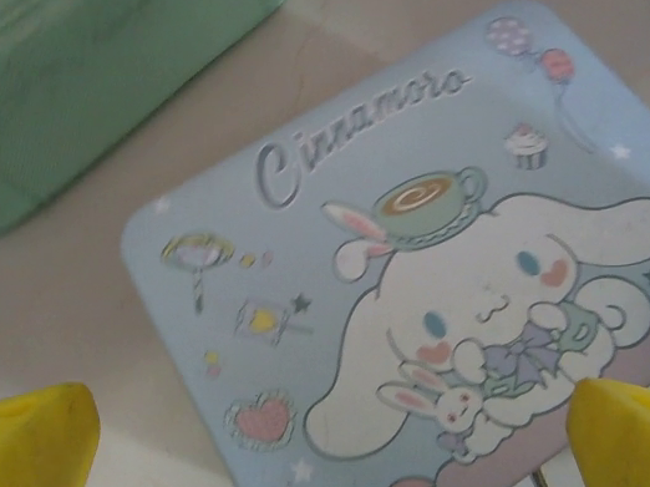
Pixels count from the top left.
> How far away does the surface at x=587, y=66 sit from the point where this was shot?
The camera is 16.8 cm from the surface at x=587, y=66.
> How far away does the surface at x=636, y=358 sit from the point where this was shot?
The camera is 14.0 cm from the surface at x=636, y=358.
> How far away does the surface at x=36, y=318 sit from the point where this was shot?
The camera is 23.0 cm from the surface at x=36, y=318.
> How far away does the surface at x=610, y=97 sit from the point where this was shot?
The camera is 16.4 cm from the surface at x=610, y=97.
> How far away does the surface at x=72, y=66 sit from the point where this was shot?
The camera is 19.6 cm from the surface at x=72, y=66.
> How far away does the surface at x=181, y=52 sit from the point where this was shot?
The camera is 23.3 cm from the surface at x=181, y=52.
